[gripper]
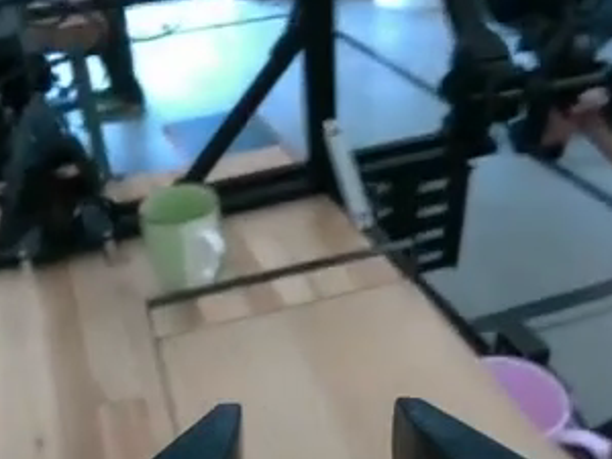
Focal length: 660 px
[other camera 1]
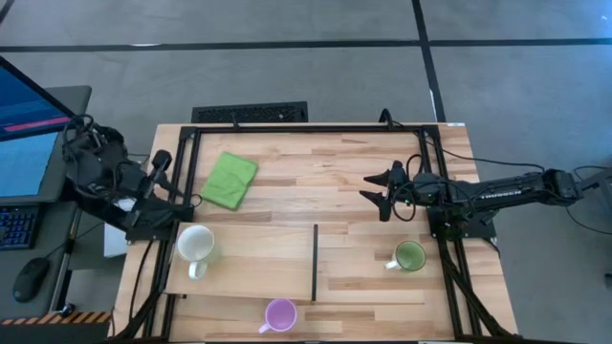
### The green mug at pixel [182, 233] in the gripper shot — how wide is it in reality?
approx. 0.086 m

